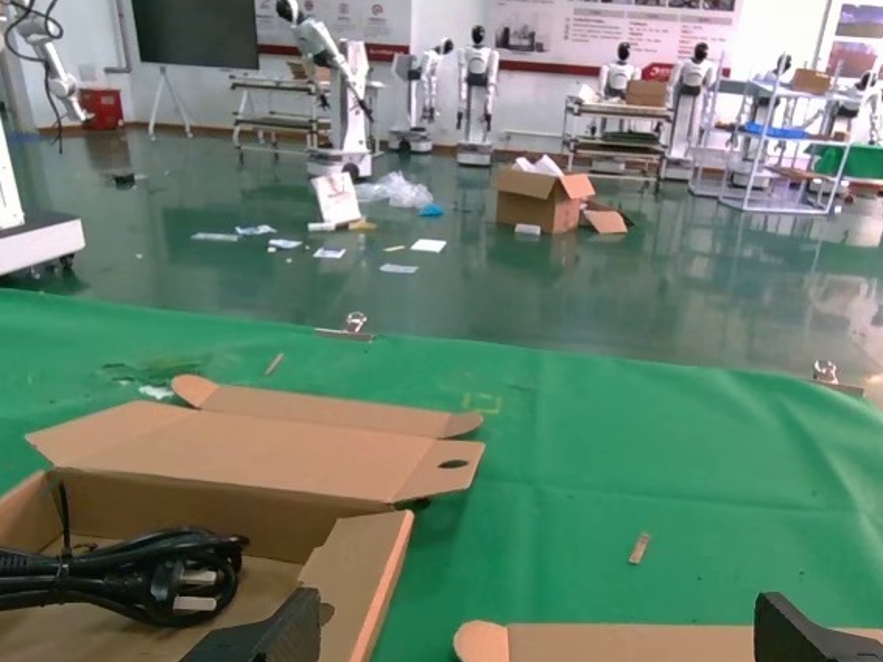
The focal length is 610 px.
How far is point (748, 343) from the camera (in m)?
2.815
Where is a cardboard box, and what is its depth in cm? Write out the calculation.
Location: (642, 92)
Endpoints: (626, 92), (665, 95)
Size in the image = sqrt((665 - 626)**2 + (95 - 92)**2) = 39 px
True size ~ 33.1 cm
Distance from the camera = focal length * true size / size in the image = 610 * 33.1 / 39 = 517.7 cm
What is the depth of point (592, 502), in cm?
49.6
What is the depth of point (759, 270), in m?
3.732
